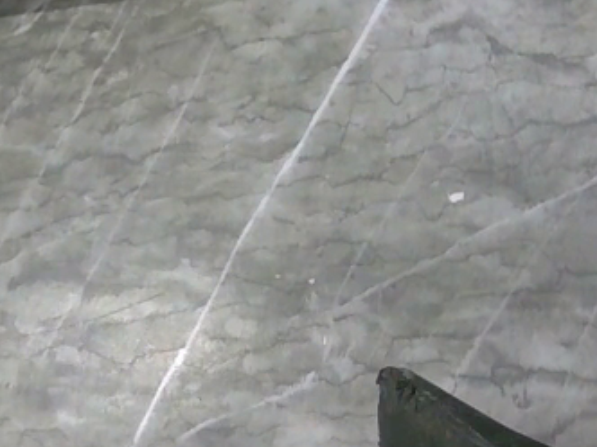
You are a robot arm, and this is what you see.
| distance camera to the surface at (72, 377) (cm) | 24 |
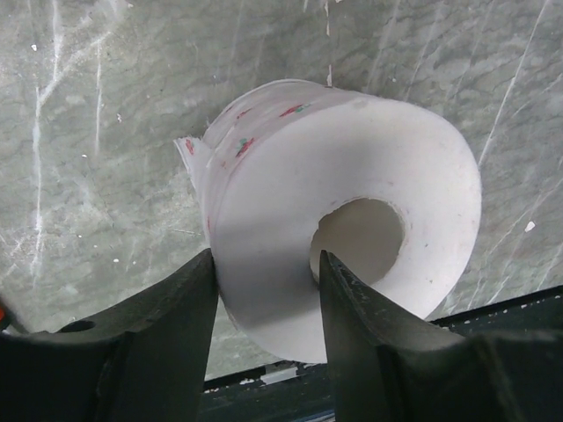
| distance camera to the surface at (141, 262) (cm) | 25 |
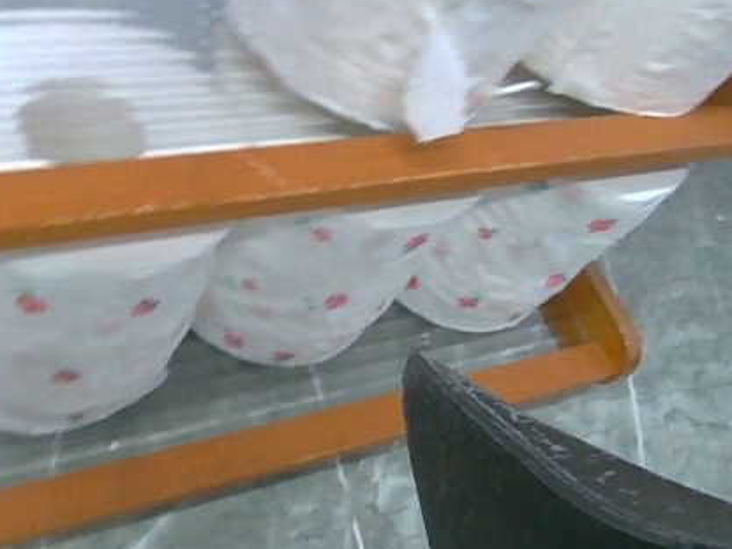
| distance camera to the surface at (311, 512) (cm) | 33 |
